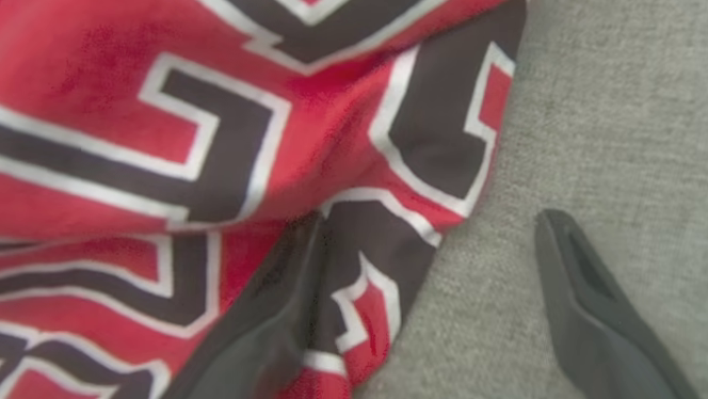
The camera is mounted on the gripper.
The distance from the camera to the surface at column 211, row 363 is 3 in.
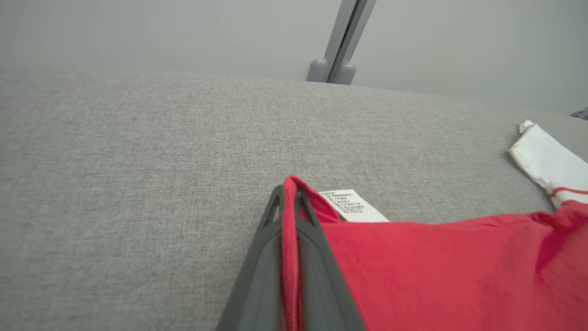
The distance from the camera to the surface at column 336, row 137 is 7 in.
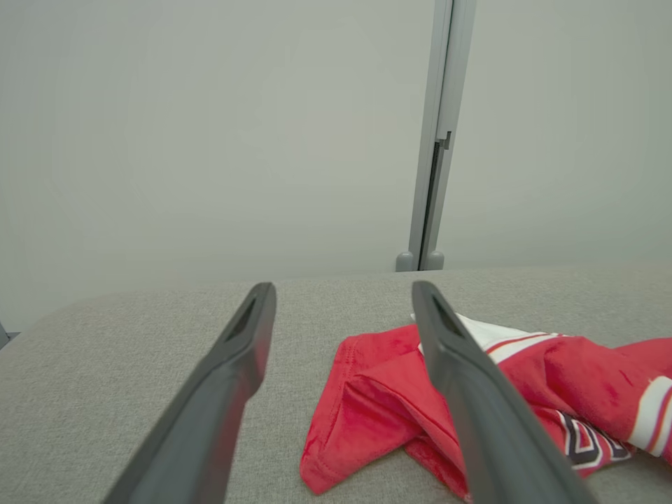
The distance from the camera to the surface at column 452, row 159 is 28 in.
